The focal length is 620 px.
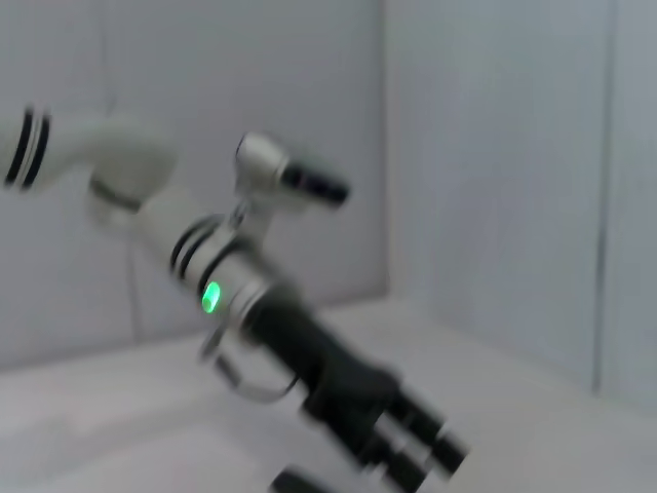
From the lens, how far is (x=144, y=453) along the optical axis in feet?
1.807

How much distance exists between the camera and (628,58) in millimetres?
572

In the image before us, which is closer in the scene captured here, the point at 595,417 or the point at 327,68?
the point at 595,417

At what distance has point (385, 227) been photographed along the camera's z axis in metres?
0.920

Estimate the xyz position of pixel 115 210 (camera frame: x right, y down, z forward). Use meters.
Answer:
(-0.157, -0.027, 0.445)

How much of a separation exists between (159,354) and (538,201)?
48.3cm

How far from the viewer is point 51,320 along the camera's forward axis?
2.444 feet

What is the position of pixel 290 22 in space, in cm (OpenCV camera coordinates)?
(-5.8, -28.7, 79.3)

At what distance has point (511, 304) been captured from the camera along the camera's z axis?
29.07 inches

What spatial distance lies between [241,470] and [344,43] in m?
0.562

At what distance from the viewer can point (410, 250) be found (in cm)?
88.7

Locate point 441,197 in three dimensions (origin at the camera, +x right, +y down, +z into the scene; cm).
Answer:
(14.0, -6.7, 81.9)

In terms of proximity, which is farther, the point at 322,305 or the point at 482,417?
the point at 322,305

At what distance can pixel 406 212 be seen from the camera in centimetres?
88.2

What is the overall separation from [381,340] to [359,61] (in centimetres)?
37.8

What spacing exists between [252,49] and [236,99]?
0.063 meters

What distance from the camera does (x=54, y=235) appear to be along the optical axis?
726mm

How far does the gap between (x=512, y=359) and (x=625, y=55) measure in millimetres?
346

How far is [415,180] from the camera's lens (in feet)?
2.808

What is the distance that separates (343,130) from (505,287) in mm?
306

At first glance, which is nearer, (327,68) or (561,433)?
(561,433)
